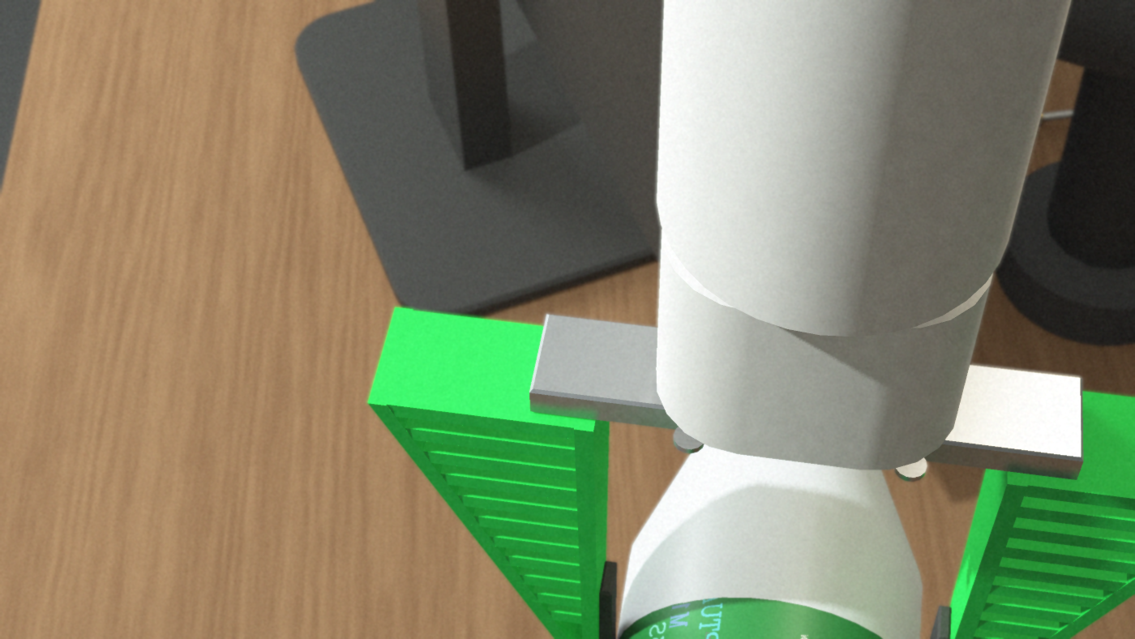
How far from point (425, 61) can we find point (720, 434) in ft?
2.178

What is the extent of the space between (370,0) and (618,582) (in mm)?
385

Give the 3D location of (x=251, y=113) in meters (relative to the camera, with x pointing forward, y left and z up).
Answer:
(0.953, 0.162, 0.105)

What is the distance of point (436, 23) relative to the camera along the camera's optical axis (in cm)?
86.0

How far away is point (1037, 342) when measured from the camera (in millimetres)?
846

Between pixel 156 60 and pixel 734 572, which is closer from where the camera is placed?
pixel 734 572

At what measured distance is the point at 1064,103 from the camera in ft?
3.079

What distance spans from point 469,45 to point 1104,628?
375 mm

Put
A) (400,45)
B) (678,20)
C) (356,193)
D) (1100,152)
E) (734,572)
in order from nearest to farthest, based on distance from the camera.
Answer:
(678,20), (734,572), (1100,152), (356,193), (400,45)

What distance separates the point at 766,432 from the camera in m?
0.276

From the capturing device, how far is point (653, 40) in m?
0.633

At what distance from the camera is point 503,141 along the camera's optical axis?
0.904 m

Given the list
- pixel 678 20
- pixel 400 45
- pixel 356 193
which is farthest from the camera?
pixel 400 45

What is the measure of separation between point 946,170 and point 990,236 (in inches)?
0.86

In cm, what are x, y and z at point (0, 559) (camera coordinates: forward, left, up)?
(79.2, 24.2, -10.2)

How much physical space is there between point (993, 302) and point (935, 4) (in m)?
0.679

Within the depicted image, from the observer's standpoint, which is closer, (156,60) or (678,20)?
(678,20)

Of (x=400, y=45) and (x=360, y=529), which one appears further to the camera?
(x=400, y=45)

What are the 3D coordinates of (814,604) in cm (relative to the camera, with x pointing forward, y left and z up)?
(34.5, -4.6, -5.3)

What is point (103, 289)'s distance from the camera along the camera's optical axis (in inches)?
34.78

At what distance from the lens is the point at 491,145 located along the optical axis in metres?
0.903

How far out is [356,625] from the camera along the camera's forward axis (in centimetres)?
76.7

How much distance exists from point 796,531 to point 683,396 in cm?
8.6
